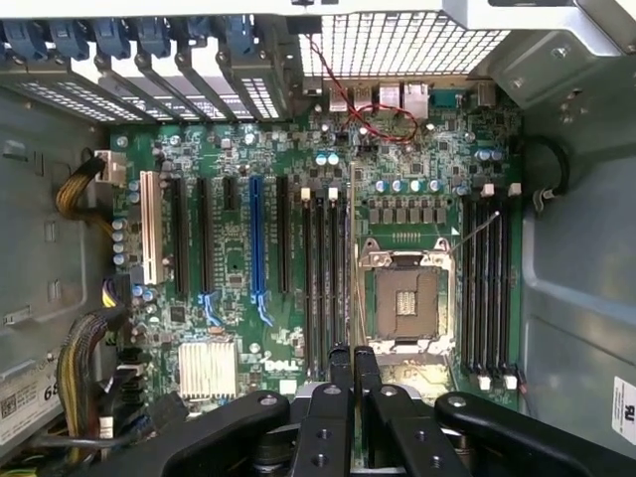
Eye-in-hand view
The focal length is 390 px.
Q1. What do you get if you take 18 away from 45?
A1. Taking 18 away from 45 leaves 27.

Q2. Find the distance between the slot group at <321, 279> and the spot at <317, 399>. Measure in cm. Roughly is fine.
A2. 21 cm

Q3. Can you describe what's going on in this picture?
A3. A black gripper reaches in from the bottom over the inside of a metal computer case. A green motherboard fills the middle, with rows of slots, a square socket and many small components. Bundles of cables run along the left side, and a thin red wire loops near the top.

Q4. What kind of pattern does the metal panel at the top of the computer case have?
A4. It has a grid of many small holes, like a mesh.

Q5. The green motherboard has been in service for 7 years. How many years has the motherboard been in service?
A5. The motherboard has been in service for 7 years.

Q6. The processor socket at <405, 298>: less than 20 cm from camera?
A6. no

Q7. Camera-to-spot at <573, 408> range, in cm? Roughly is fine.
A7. 24 cm

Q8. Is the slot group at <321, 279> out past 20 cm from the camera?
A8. yes

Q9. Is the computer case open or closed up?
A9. The case is open, with the circuit board inside exposed.

